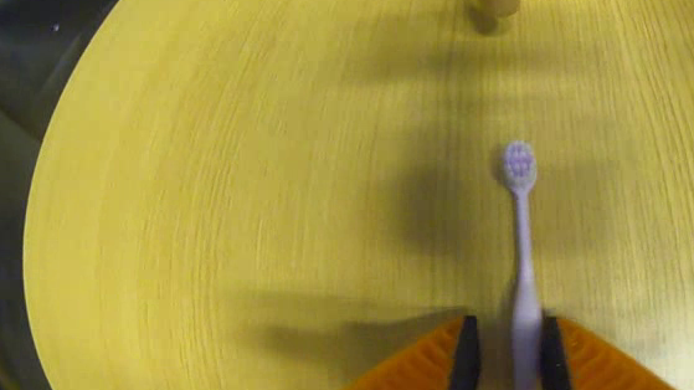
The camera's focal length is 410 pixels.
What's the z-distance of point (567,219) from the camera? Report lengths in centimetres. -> ~13.4 centimetres
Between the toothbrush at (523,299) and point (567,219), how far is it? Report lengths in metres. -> ~0.040 metres
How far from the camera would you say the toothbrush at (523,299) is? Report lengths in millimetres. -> ~129 millimetres
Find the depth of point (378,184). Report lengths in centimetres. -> ~16.9 centimetres
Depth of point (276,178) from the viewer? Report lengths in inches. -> ~7.5 inches
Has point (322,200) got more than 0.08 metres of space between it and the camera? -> yep
